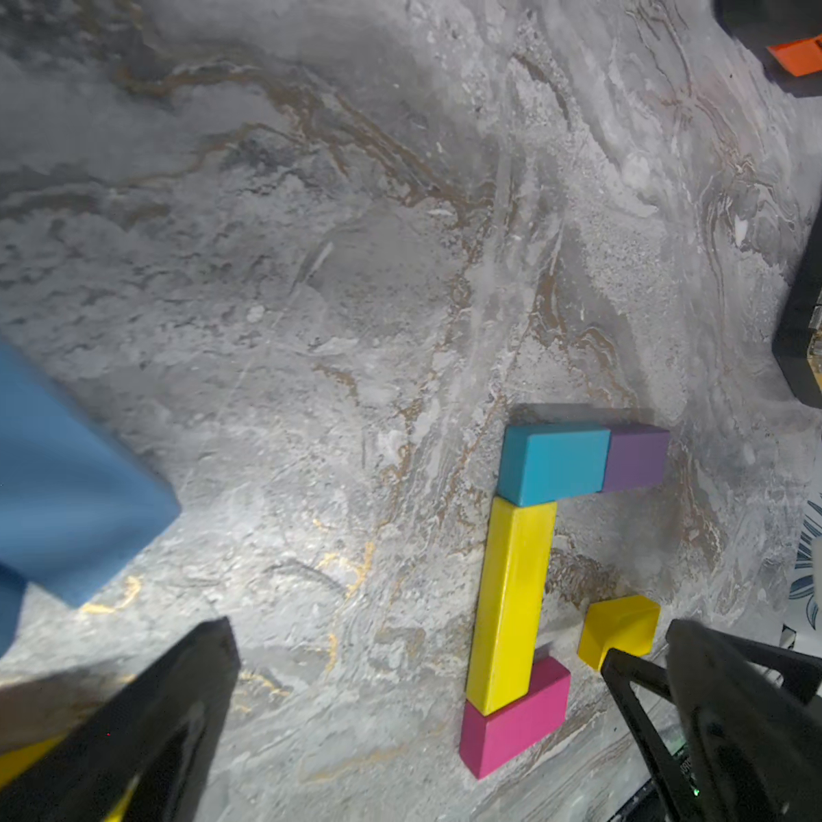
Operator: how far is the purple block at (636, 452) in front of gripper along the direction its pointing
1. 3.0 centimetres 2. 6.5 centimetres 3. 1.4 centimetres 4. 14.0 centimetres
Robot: 4. 14.0 centimetres
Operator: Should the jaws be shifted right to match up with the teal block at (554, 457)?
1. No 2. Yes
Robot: 2. Yes
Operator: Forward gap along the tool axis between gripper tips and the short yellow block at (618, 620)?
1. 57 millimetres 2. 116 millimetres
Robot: 2. 116 millimetres
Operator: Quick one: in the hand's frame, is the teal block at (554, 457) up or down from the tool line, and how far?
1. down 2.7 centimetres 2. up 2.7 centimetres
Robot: 1. down 2.7 centimetres
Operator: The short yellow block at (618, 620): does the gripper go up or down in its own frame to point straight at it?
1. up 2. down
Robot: 2. down
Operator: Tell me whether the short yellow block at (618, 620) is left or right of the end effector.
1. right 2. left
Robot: 1. right
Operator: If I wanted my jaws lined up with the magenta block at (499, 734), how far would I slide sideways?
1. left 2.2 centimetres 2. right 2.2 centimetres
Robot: 2. right 2.2 centimetres
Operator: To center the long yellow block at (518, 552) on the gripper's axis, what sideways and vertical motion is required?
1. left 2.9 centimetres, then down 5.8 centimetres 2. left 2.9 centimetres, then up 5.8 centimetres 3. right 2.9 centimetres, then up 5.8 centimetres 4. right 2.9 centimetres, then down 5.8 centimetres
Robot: 4. right 2.9 centimetres, then down 5.8 centimetres
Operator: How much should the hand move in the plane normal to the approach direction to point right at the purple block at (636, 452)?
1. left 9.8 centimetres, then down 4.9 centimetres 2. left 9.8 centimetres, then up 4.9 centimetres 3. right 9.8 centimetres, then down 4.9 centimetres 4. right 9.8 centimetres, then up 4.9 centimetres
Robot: 3. right 9.8 centimetres, then down 4.9 centimetres
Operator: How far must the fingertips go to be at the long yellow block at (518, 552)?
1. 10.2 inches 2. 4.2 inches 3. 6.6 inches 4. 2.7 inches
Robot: 2. 4.2 inches
